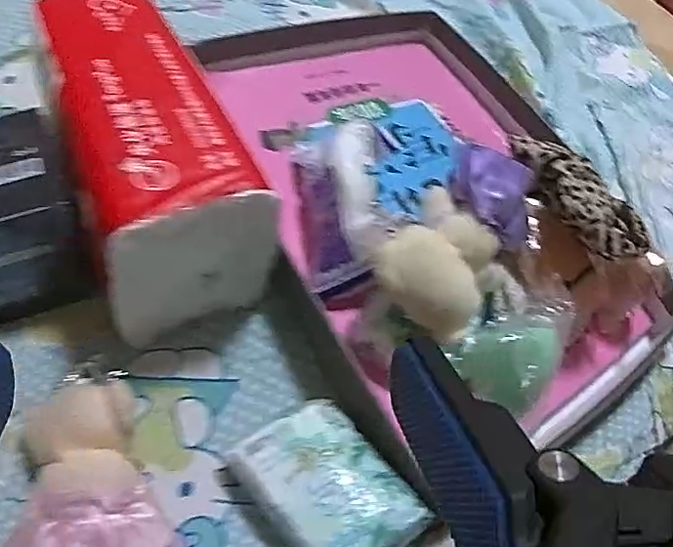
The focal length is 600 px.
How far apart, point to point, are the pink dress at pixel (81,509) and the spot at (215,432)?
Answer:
approximately 7.9 cm
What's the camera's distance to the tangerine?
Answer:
no tangerine in view
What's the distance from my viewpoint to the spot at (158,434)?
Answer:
approximately 25.8 cm
